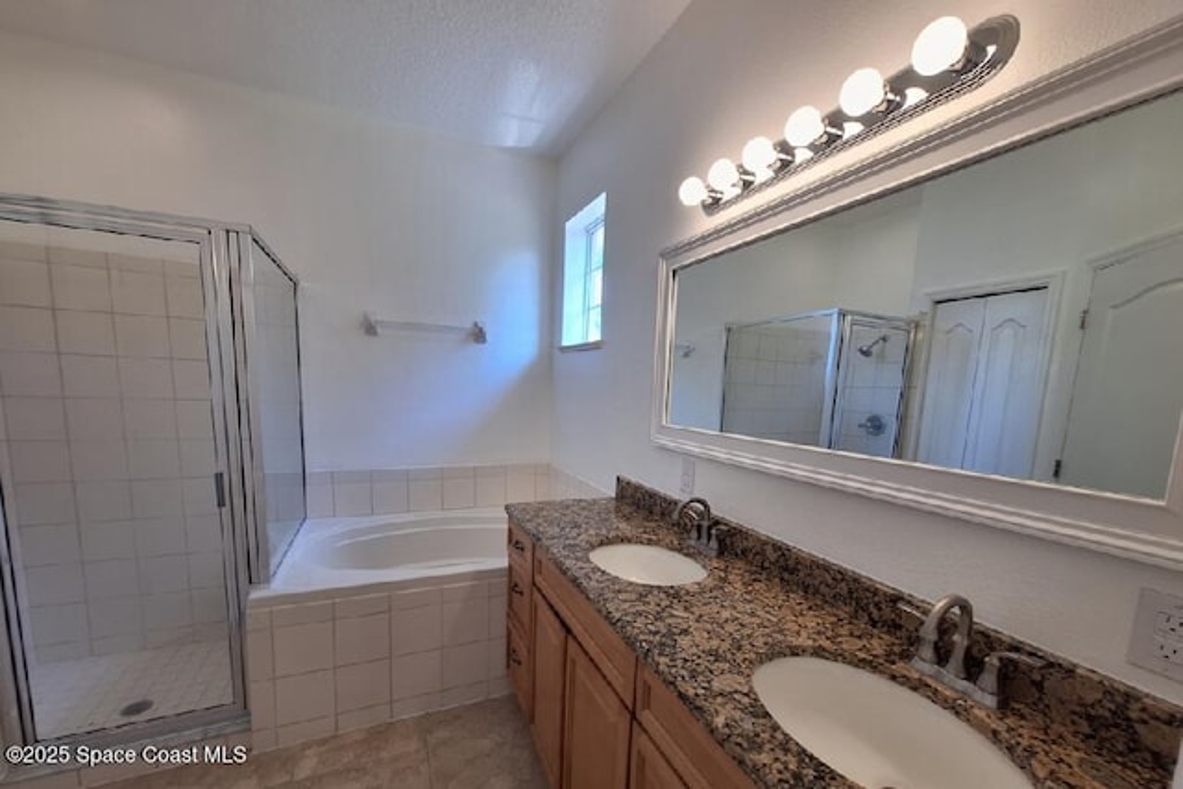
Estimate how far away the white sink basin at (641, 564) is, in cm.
143.2
